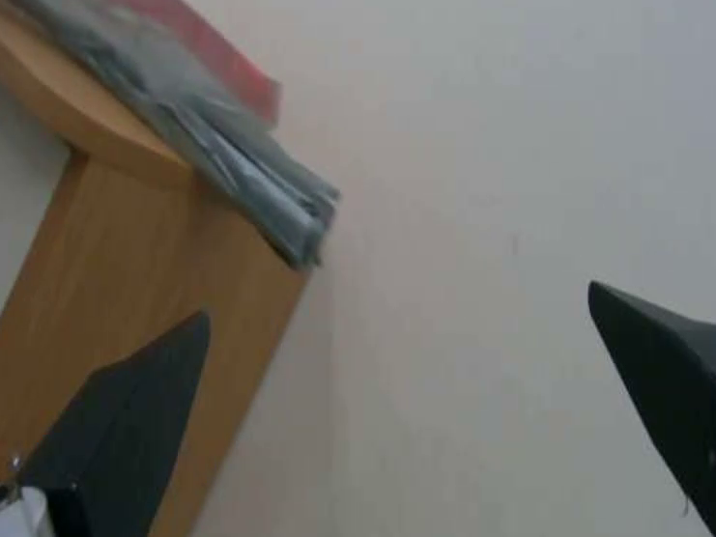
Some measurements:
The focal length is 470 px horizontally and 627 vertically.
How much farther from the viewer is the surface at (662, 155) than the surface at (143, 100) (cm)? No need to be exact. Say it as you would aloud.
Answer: sixteen centimetres
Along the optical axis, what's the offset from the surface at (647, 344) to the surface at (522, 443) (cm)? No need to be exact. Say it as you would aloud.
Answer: thirty-seven centimetres
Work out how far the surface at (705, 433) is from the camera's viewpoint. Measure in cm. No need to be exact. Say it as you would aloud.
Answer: eight centimetres
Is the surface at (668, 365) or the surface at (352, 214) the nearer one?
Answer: the surface at (668, 365)
